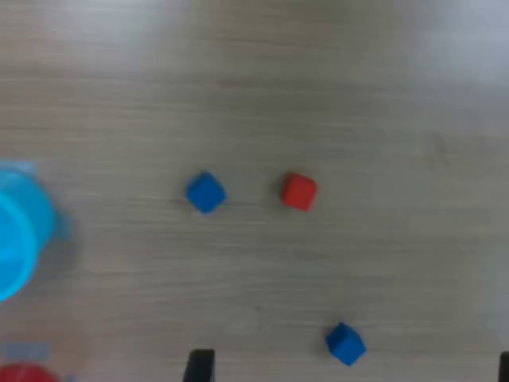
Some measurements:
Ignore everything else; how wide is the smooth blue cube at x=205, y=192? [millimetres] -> A grasp on the smooth blue cube at x=205, y=192 requires a jaw opening of about 29 mm.
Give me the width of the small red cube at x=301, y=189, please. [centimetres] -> The breadth of the small red cube at x=301, y=189 is about 2.7 cm.
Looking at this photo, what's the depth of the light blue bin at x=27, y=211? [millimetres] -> The light blue bin at x=27, y=211 is at a depth of 374 mm.
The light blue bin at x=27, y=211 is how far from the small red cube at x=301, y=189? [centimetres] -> The straight-line distance between the small red cube at x=301, y=189 and the light blue bin at x=27, y=211 is 22.0 cm.
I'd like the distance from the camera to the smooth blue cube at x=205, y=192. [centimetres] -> The range from the camera to the smooth blue cube at x=205, y=192 is 41.7 cm.
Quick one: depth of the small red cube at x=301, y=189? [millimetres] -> The small red cube at x=301, y=189 appears at a camera distance of 424 mm.
